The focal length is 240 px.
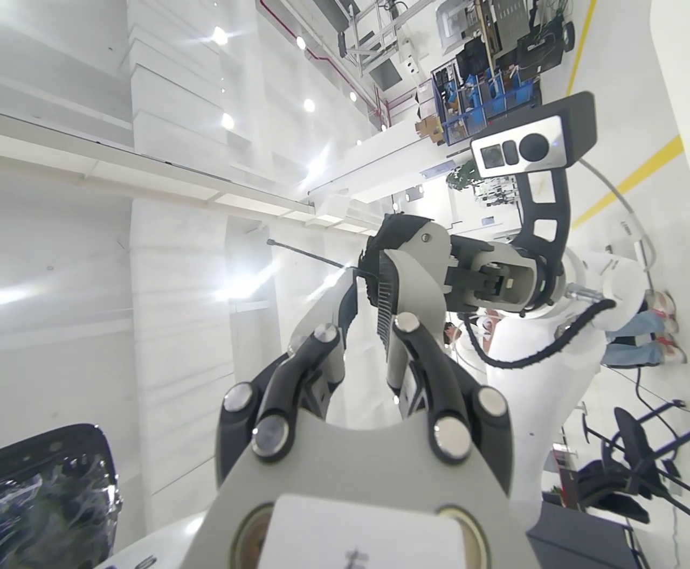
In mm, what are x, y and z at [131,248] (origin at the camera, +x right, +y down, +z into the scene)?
(-3431, -256, 3525)

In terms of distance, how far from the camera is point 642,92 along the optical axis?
161.2 cm

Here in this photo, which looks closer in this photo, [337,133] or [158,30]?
[158,30]

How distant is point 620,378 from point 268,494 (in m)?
4.197

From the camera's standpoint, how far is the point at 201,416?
13.249 feet

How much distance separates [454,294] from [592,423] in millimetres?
5436

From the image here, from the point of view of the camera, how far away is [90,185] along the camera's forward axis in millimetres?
3194

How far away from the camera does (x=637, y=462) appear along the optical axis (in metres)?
1.591

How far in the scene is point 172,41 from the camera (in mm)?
3584

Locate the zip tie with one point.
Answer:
(309,255)

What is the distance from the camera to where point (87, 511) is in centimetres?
32.3

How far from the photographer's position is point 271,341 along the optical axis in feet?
16.234

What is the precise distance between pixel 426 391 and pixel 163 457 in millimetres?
5631

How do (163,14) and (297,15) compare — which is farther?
(297,15)

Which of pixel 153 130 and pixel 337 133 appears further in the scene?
pixel 337 133

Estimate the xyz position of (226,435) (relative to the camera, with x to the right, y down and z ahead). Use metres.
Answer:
(-0.037, 0.045, 0.063)

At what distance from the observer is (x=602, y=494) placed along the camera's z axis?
6.025 ft

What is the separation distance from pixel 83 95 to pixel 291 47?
4.203 meters
